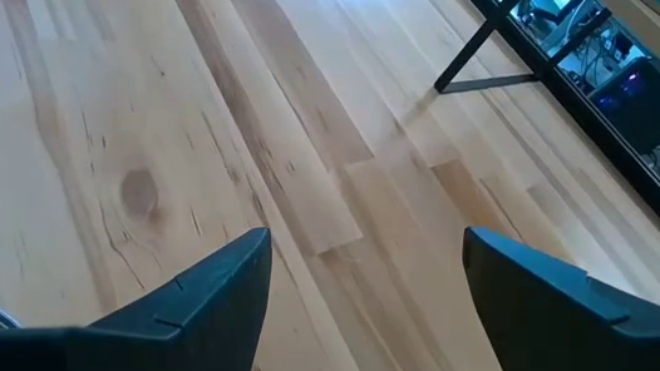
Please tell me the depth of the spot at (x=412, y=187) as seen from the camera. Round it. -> I'd estimate 29 cm.
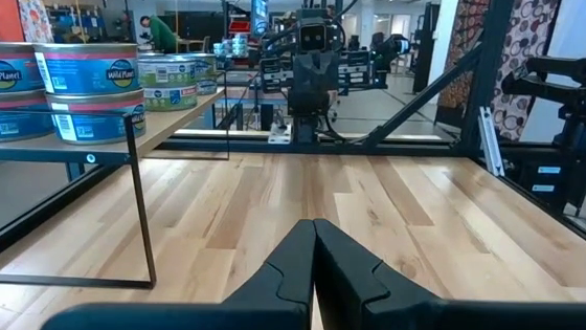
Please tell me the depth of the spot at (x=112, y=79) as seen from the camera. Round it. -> I'd estimate 30 cm.
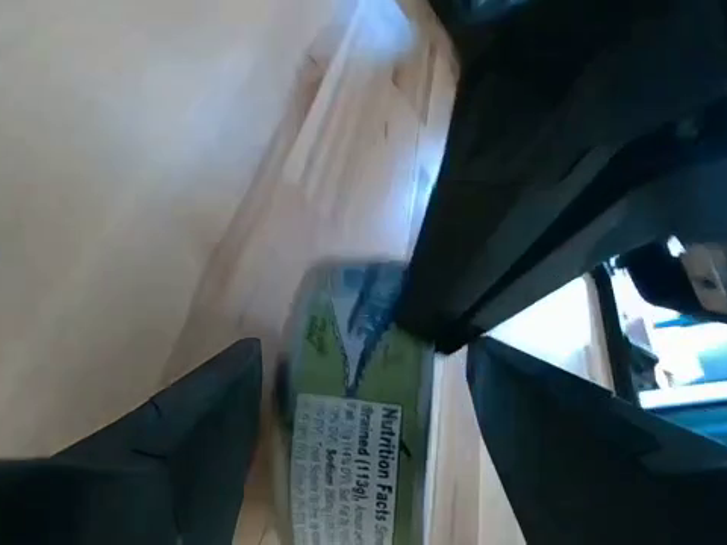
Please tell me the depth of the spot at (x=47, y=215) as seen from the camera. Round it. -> I'd estimate 12 cm.
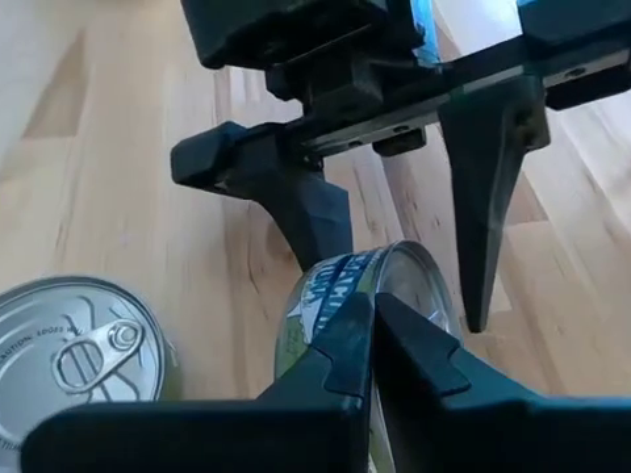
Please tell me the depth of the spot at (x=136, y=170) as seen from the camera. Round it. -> I'd estimate 25 cm.
